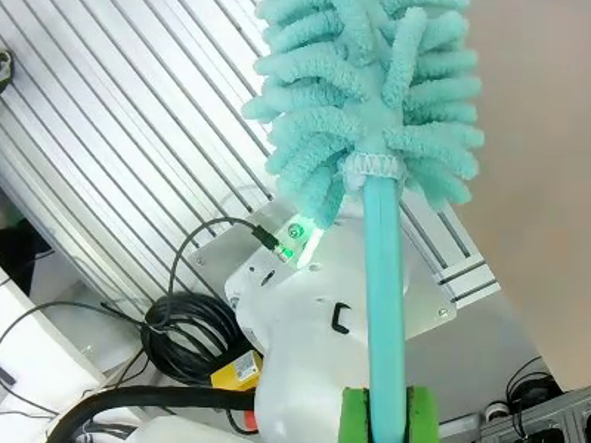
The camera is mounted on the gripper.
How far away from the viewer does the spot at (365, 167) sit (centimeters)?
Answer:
It's 12.8 cm away.
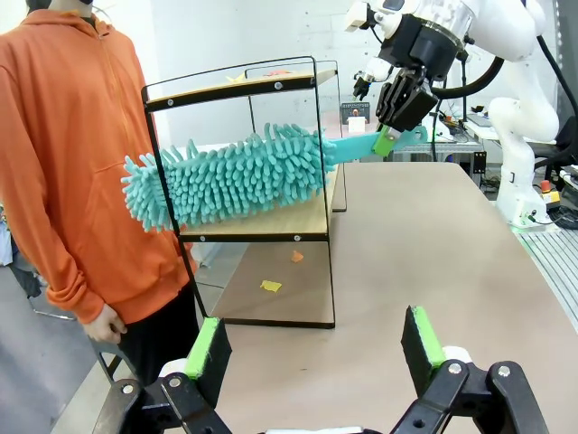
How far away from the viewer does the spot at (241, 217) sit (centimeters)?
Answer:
It's 44.5 cm away.
